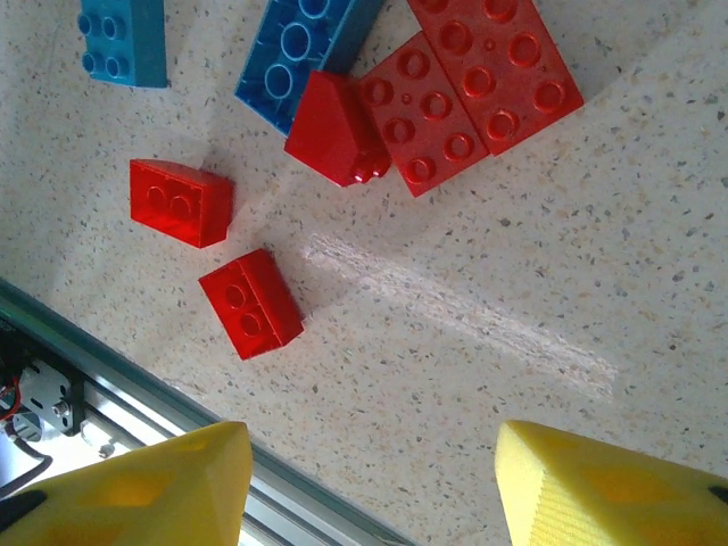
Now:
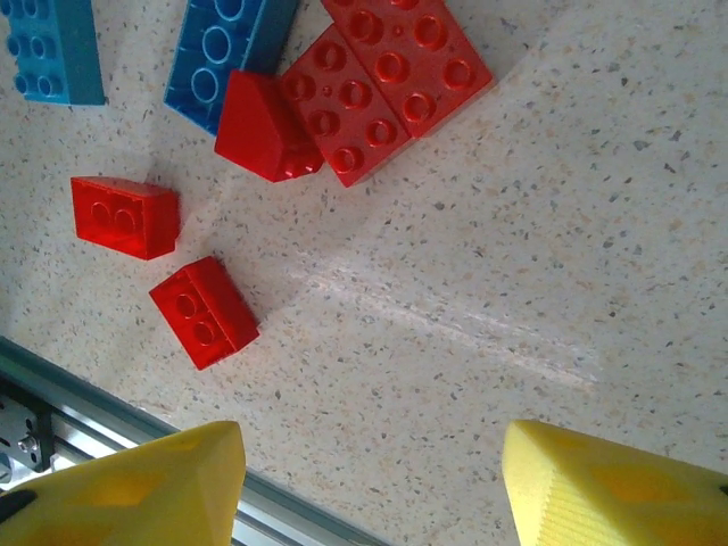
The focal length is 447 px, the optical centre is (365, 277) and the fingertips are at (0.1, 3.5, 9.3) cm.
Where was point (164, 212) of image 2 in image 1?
[220, 202]
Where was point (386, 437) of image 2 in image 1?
[421, 441]
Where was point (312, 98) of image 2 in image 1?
[388, 104]
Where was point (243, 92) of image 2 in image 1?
[322, 94]
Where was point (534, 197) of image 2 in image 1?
[605, 223]
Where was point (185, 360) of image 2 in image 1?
[225, 346]
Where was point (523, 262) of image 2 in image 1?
[586, 286]
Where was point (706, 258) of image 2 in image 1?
out of view
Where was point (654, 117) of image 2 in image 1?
out of view
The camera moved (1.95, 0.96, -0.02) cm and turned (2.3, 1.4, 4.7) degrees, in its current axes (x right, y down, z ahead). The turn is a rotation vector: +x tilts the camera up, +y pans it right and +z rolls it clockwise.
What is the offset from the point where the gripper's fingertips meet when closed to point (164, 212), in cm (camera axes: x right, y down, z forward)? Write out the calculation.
Same point in image 1: (220, 202)
Lens distortion: small
Without the rotation = (220, 202) rotated by (-2.3, -1.4, -4.7) degrees = (204, 232)
Parallax in x = 204 - 164 = 40 px
Pixels from centre = 204 - 365 = -161 px
Depth = (focal length * move right - pixels from centre * move ahead) / parallax = (447 * 1.95 - (-161) * (-0.02)) / 40 = (871.65 - 3.22) / 40 = 868.43 / 40 = 21.7 cm
Right of the camera = (x - centre x) * depth / focal length = (164 - 365) * 21.7 / 447 = -9.8 cm
Down from the camera = (y - centre y) * depth / focal length = (212 - 277) * 21.7 / 447 = -3.2 cm
From the fingertips = (right, down, depth) - fingertips = (-9.8, -3.2, 21.7) - (0.1, 3.5, 9.3) = (-9.9, -6.7, 12.4) cm
Between the fingers? no
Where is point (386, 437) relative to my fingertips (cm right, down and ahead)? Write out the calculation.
Same point in image 1: (421, 441)
Lens distortion: small
Without the rotation = (421, 441) rotated by (-2.3, -1.4, -4.7) degrees = (425, 456)
Parallax in x = 425 - 386 = 39 px
Pixels from centre = 425 - 365 = 60 px
Depth = (focal length * move right - pixels from centre * move ahead) / parallax = (447 * 1.95 - 60 * (-0.02)) / 39 = (871.65 - (-1.2)) / 39 = 872.85 / 39 = 22.4 cm
Right of the camera = (x - centre x) * depth / focal length = (386 - 365) * 22.4 / 447 = 1.1 cm
Down from the camera = (y - centre y) * depth / focal length = (437 - 277) * 22.4 / 447 = 8.0 cm
From the fingertips = (right, down, depth) - fingertips = (1.1, 8.0, 22.4) - (0.1, 3.5, 9.3) = (1.0, 4.5, 13.1) cm
Between the fingers? no
